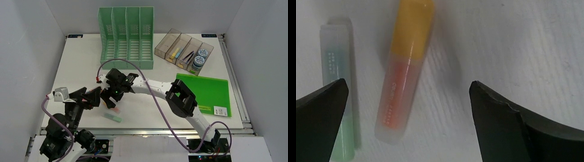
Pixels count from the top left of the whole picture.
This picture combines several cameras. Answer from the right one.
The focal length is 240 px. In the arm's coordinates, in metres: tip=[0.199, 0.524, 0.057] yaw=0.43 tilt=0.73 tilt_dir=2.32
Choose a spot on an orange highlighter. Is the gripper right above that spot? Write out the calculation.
Orange highlighter: at (404, 69)
Spot straight below the gripper: (416, 78)
Offset right in the image ≈ -0.007 m
Offset up in the image ≈ 0.006 m
Image right, in the arm's axes = (cos(yaw), sin(yaw)) = (cos(0.43), sin(0.43)) = (0.909, 0.417)
Image up, in the arm's axes = (-sin(yaw), cos(yaw)) = (-0.417, 0.909)
Move = offset right × image right + offset up × image up = -0.007 × (0.909, 0.417) + 0.006 × (-0.417, 0.909) = (-0.009, 0.003) m
Target = tip + move = (0.199, 0.524) + (-0.009, 0.003) = (0.190, 0.527) m
Length of the move = √((-0.009)² + 0.003²) = 0.009 m
Lined up (within 0.02 m)? 0.009 < 0.02, so yes
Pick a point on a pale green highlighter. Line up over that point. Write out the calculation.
Pale green highlighter: at (344, 139)
Spot straight below the gripper: (416, 78)
Offset right in the image ≈ -0.062 m
Offset up in the image ≈ -0.058 m
Image right, in the arm's axes = (cos(yaw), sin(yaw)) = (cos(0.43), sin(0.43)) = (0.909, 0.417)
Image up, in the arm's axes = (-sin(yaw), cos(yaw)) = (-0.417, 0.909)
Move = offset right × image right + offset up × image up = -0.062 × (0.909, 0.417) + (-0.058) × (-0.417, 0.909) = (-0.032, -0.079) m
Target = tip + move = (0.199, 0.524) + (-0.032, -0.079) = (0.167, 0.445) m
Length of the move = √((-0.032)² + (-0.079)²) = 0.085 m
Lined up already (within 0.02 m)? 0.085 ≥ 0.02, so no
